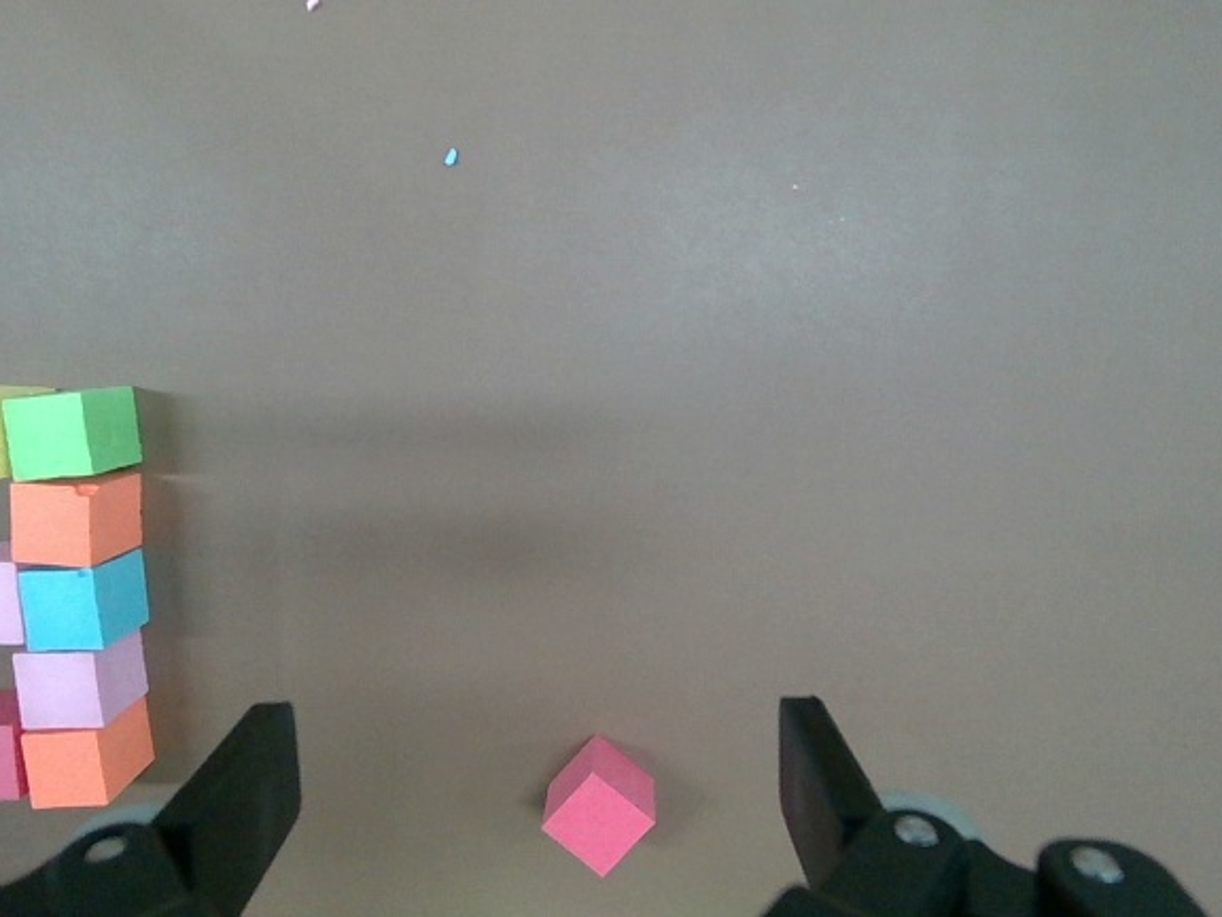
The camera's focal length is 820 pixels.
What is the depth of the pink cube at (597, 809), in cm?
58.5
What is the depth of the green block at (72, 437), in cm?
56.6
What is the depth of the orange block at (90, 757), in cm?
63.7
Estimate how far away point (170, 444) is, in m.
0.637
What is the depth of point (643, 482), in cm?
62.0
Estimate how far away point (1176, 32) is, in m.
0.558
